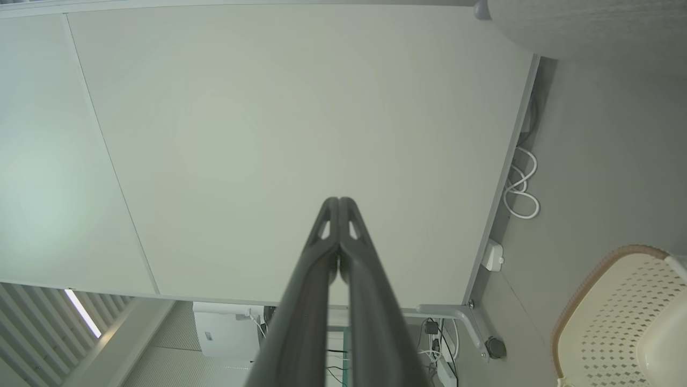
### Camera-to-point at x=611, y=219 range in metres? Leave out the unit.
0.493

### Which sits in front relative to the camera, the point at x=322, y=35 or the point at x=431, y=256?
point at x=322, y=35

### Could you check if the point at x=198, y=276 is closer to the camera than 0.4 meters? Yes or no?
No

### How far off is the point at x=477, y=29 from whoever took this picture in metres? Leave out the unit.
0.590

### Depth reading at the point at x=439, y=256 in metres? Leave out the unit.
0.885

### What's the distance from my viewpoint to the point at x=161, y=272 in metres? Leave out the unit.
0.956

